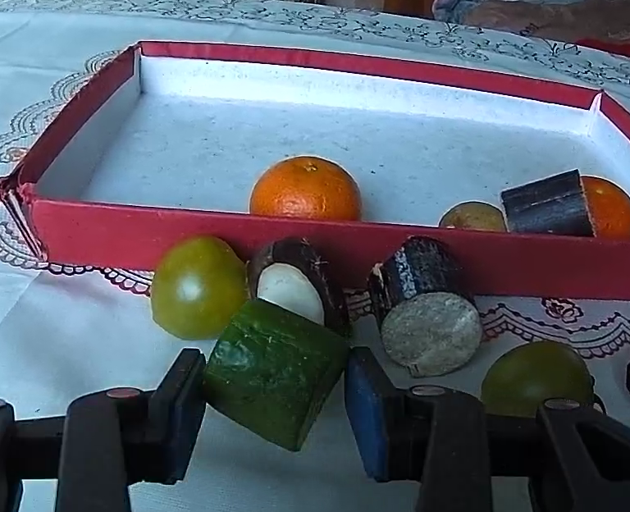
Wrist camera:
(1) For this photo, is the green cucumber chunk at 277,386 or the point at 394,10 closer to the camera?
Solution: The green cucumber chunk at 277,386.
(2) What is the depth value of the red tray at 527,260?
Solution: Approximately 0.225 metres.
(3) Give me the depth of the point at 126,276.
Solution: Approximately 0.225 metres.
(4) Between the green cucumber chunk at 277,386 and the red tray at 527,260, how far is it?
Solution: Approximately 0.128 metres.
(5) Does the point at 529,25 appear closer to the camera than the point at 25,47 in this picture? True or false?
Solution: False.
(6) How far does the point at 477,234 lie from the point of view of this shot?
Solution: Approximately 0.215 metres.
(7) Under 0.5 metres from the camera, the point at 117,166? True or false?
Solution: True.
(8) So how far is the point at 477,234 from the point at 25,47?
Solution: Approximately 0.410 metres.
